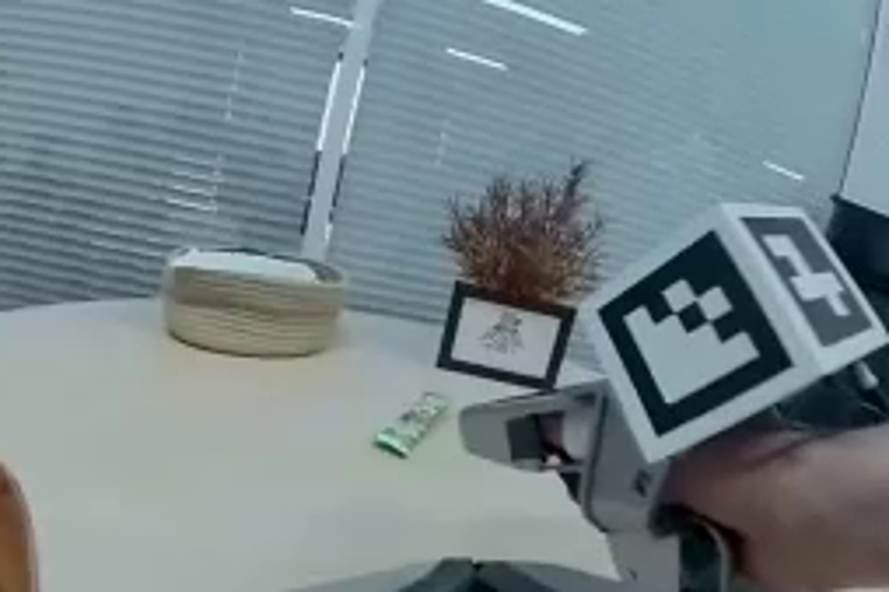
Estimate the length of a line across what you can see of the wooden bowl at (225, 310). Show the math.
Physical size ≈ 18.8 cm
Opposite edges: (166, 304), (341, 304)
Apparent size = 341 - 166 = 175 px
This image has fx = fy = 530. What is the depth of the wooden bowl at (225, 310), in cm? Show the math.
Distance = focal length * physical size / apparent size = 530 * 18.8 / 175 = 56.9 cm
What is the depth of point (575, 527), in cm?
36.9
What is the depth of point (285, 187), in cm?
79.6
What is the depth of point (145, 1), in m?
0.673
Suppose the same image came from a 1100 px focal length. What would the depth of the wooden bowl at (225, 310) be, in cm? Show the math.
Distance = focal length * physical size / apparent size = 1100 * 18.8 / 175 = 118.2 cm
